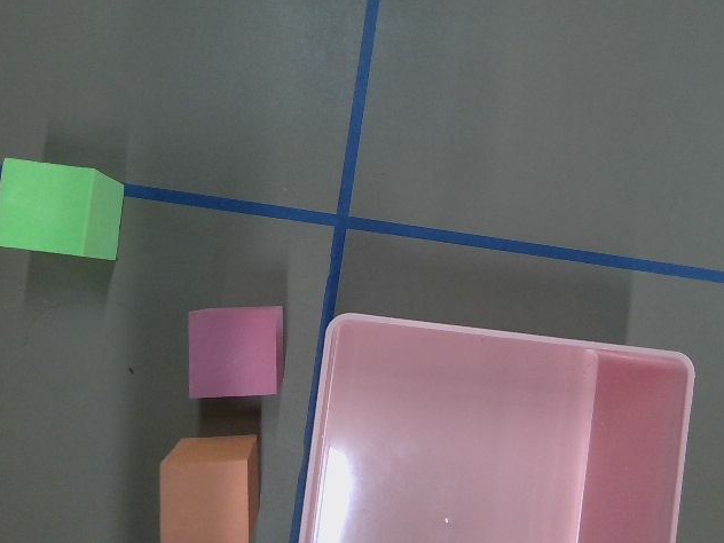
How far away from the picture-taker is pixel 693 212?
18.03 inches

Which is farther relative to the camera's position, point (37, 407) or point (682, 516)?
point (682, 516)

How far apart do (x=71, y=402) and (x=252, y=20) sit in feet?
1.109

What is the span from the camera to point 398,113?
17.26 inches

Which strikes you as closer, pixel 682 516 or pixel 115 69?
pixel 115 69

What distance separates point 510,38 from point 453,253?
7.46 inches

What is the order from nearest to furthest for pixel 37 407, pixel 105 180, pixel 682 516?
pixel 105 180 < pixel 37 407 < pixel 682 516

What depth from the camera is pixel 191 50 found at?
0.426 metres

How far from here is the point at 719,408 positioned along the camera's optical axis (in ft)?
1.502

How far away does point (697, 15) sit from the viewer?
18.13 inches

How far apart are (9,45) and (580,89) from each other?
0.466 m

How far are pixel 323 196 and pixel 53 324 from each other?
0.772 ft

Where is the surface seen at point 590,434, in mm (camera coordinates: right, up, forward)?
(193, -138, 446)

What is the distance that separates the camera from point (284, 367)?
1.403ft

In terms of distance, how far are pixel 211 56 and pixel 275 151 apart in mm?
92

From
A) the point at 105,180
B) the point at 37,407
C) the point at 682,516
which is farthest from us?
the point at 682,516

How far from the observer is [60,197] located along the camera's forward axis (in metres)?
0.359

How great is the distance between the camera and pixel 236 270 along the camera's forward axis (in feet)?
1.399

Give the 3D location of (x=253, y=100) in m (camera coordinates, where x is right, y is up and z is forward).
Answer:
(-0.088, 0.139, 0.429)

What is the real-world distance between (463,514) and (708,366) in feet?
0.816

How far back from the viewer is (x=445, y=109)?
1.449 ft

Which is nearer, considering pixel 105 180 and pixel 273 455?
pixel 105 180

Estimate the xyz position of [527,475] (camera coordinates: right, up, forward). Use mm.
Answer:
(138, -171, 441)
